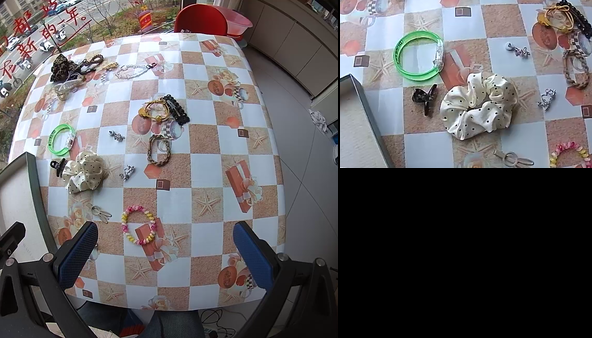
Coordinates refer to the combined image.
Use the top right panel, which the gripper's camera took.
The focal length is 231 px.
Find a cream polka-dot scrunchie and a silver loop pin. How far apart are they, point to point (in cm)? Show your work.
Cream polka-dot scrunchie: at (478, 111), depth: about 27.3 cm
Silver loop pin: at (514, 158), depth: about 28.5 cm
Difference in the image plane: about 7.9 cm
Depth difference = 28.5 - 27.3 = 1.2 cm
Total distance = sqrt(difference in the image plane^2 + depth difference^2) = sqrt(7.9^2 + 1.2^2) = 8.0 cm
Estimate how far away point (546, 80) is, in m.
0.312
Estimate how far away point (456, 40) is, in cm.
33.7
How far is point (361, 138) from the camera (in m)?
0.297
